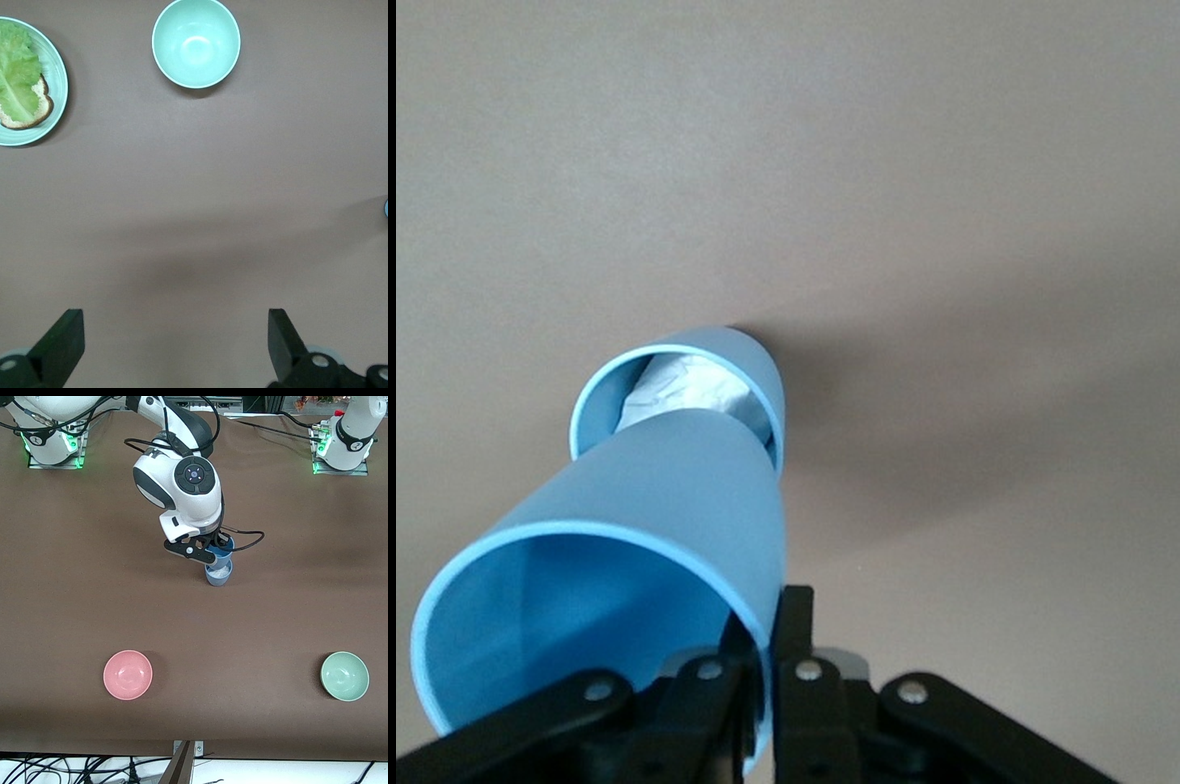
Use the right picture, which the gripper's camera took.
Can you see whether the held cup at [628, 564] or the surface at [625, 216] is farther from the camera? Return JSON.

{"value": "surface at [625, 216]"}

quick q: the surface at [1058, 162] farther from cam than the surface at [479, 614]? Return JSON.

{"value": true}

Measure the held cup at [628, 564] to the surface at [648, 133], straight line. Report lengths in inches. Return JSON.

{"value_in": 8}

